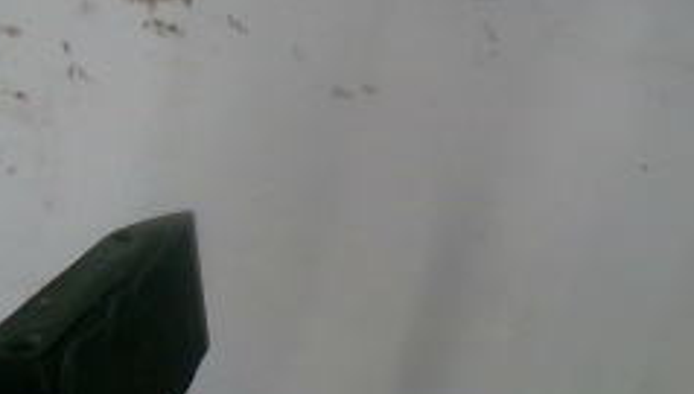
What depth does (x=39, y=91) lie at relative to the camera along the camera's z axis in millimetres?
241

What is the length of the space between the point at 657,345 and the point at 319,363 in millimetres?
121

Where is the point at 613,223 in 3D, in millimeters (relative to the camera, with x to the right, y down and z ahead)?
(92, 9, 211)

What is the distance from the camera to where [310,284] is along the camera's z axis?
0.23 m

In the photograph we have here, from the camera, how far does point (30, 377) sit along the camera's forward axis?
0.06m

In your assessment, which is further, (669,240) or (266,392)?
(266,392)

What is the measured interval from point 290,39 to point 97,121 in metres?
0.08

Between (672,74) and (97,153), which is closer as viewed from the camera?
(672,74)

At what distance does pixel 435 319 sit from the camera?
0.22m

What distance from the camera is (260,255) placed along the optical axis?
233mm

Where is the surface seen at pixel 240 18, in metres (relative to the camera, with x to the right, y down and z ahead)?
(-0.037, -0.062, 0.226)

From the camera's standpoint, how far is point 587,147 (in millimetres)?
210

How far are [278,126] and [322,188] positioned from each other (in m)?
0.03

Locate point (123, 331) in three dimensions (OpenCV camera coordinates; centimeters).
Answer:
(-2.6, 1.6, 7.6)

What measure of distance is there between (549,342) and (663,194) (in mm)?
65

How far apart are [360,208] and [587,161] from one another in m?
0.08

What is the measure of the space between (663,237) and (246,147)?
5.87 inches

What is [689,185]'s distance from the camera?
205 millimetres

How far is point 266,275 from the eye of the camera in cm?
23.3

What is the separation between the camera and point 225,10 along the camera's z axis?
22.7 centimetres

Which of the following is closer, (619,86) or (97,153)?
(619,86)
